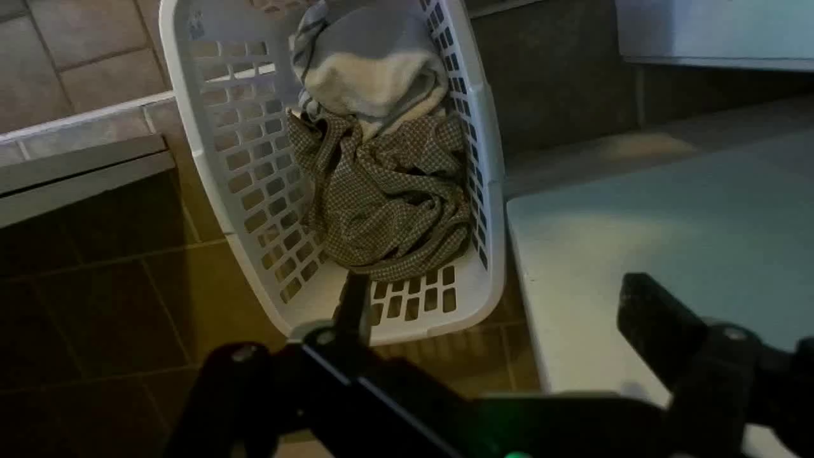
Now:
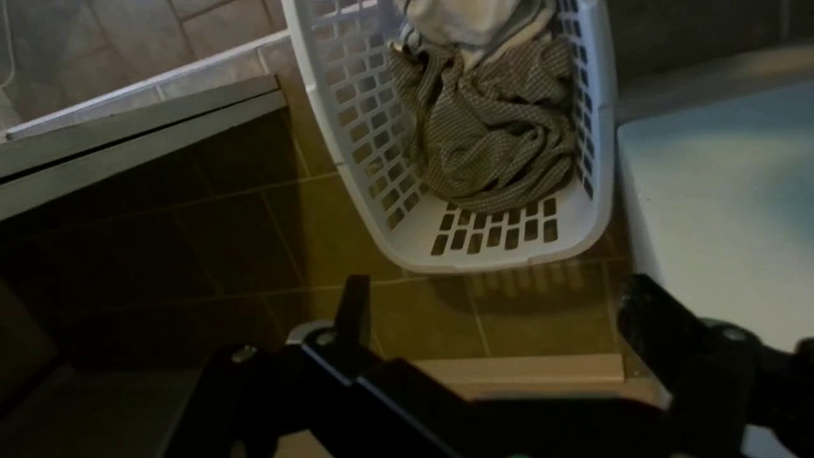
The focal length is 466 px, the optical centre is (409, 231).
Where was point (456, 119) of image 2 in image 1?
[355, 188]
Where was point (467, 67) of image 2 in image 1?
[365, 137]
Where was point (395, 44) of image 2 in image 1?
[293, 111]
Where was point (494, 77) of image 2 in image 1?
[392, 148]
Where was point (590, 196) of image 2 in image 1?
[485, 265]
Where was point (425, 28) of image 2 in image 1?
[323, 97]
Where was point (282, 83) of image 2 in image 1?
[170, 144]
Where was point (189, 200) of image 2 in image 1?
[52, 268]
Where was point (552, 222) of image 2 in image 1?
[451, 291]
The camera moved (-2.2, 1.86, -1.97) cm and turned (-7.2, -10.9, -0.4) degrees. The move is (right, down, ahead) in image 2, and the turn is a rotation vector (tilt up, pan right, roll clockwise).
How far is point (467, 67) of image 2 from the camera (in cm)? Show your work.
Match in image 1: (365, 137)
Lens distortion: small
With the camera's turn undone = (365, 137) rotated by (7.2, 10.9, 0.4) degrees = (455, 74)
Parallax in x = 455 - 467 = -12 px
Pixels from centre = 455 - 409 = 46 px
Depth = (focal length * move right - pixels from centre * move ahead) / parallax = (466 * (-2.2) - 46 * (-1.97)) / (-12) = (-1025.2 - (-90.62)) / (-12) = -934.58 / (-12) = 77.9 cm
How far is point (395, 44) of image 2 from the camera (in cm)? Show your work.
Match in image 1: (293, 111)
Lens distortion: small
With the camera's turn undone = (293, 111) rotated by (7.2, 10.9, 0.4) degrees = (382, 50)
Parallax in x = 382 - 395 = -13 px
Pixels from centre = 382 - 409 = -27 px
Depth = (focal length * move right - pixels from centre * move ahead) / parallax = (466 * (-2.2) - (-27) * (-1.97)) / (-13) = (-1025.2 - 53.19) / (-13) = -1078.39 / (-13) = 83.0 cm
